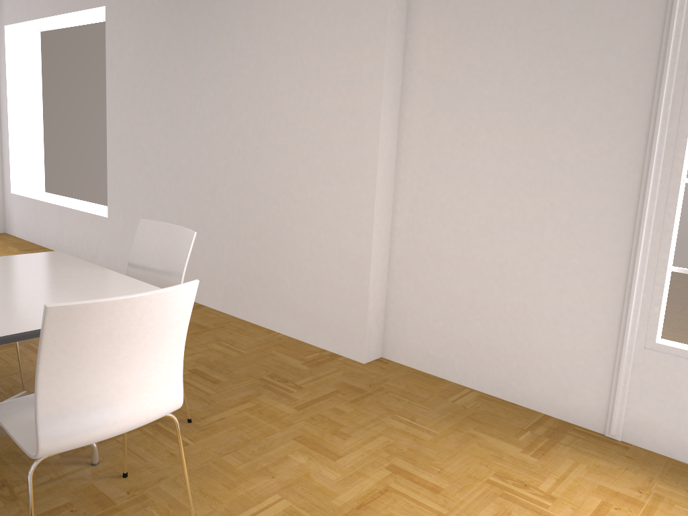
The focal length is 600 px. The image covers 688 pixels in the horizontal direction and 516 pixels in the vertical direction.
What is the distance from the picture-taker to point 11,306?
217 cm

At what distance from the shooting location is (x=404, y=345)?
3.78 meters

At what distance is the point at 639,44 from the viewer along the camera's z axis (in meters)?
2.74

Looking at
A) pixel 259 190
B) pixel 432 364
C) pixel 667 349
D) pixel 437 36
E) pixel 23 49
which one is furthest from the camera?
pixel 23 49

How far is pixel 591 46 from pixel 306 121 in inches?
70.1

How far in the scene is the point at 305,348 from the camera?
3992mm

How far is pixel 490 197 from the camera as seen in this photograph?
10.8 ft

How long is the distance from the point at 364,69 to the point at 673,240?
75.2 inches

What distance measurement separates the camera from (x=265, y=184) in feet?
13.8

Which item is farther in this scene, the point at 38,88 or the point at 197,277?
the point at 38,88

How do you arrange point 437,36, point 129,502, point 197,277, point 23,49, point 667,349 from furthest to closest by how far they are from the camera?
point 23,49, point 197,277, point 437,36, point 667,349, point 129,502

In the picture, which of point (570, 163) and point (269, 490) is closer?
point (269, 490)

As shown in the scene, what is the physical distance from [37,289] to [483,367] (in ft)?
7.68

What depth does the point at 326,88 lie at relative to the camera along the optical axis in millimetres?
3765

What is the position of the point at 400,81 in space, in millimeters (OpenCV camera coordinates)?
(339, -989, 3595)

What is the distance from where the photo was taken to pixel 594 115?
290 centimetres

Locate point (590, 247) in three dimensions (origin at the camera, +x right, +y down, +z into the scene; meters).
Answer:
(1.23, 0.01, 2.97)

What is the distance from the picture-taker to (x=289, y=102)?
13.1 ft

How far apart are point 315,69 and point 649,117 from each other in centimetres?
199

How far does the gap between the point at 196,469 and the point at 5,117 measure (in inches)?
247

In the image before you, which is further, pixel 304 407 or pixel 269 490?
pixel 304 407

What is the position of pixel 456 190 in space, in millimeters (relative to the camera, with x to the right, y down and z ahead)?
(648, -317, 3431)

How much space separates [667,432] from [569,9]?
2.09 meters
